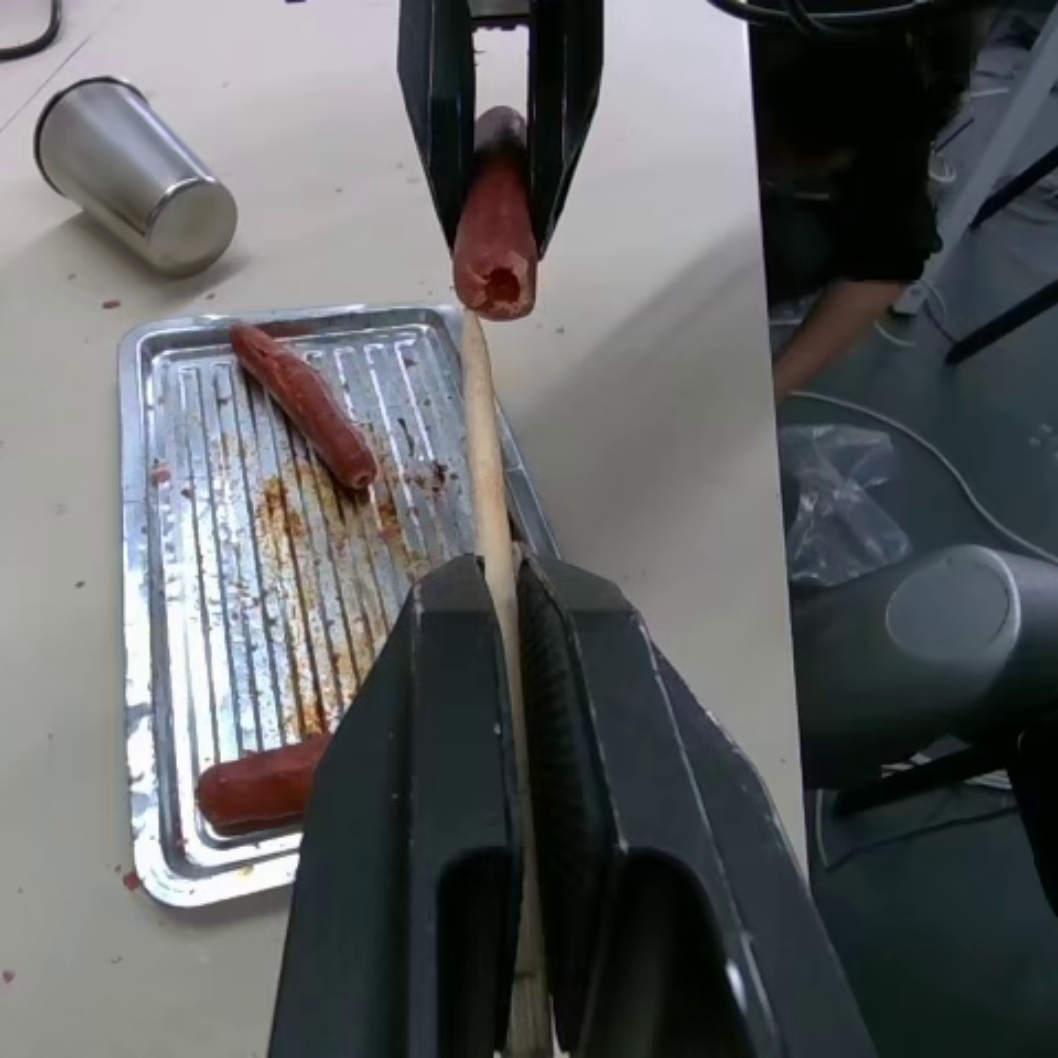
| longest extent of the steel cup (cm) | 10.1 |
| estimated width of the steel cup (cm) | 5.2 |
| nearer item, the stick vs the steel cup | stick |
